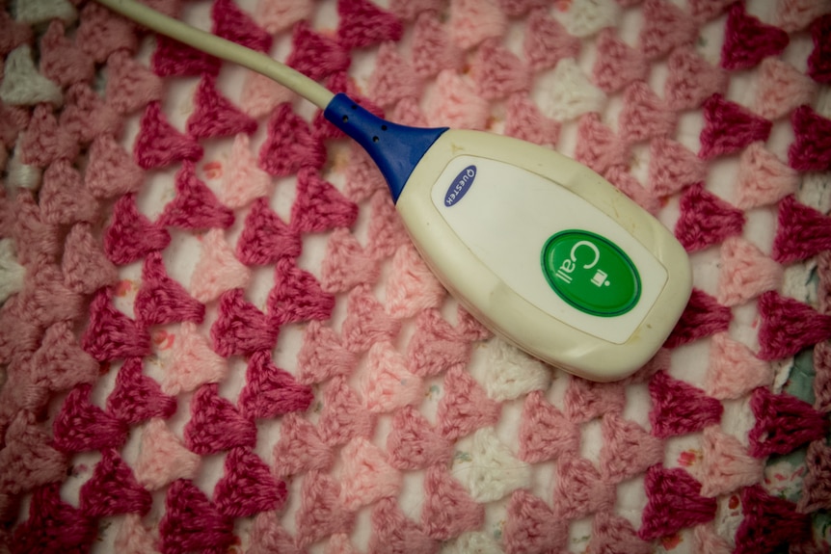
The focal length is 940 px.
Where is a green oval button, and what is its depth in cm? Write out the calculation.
Position in the image: (591, 273)
Edges: (546, 243), (636, 303)
Span in the image = sqrt((636 - 546)^2 + (303 - 243)^2) = 108 px
Actual span: about 2.6 cm
Distance from the camera = focal length * actual span / span in the image = 940 * 2.6 / 108 = 22.6 cm
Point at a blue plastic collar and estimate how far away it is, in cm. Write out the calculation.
Position in the image: (383, 140)
Edges: (329, 103), (417, 164)
Span in the image = sqrt((417 - 329)^2 + (164 - 103)^2) = 107 px
Actual span: about 2.7 cm
Distance from the camera = focal length * actual span / span in the image = 940 * 2.7 / 107 = 23.7 cm
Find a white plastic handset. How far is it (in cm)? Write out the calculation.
Position in the image: (547, 251)
Edges: (416, 168), (668, 332)
Span in the image = sqrt((668 - 416)^2 + (332 - 168)^2) = 301 px
Actual span: about 7.2 cm
Distance from the camera = focal length * actual span / span in the image = 940 * 7.2 / 301 = 22.5 cm
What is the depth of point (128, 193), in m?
0.25
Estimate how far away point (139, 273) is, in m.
0.25
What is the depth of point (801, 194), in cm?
24.2
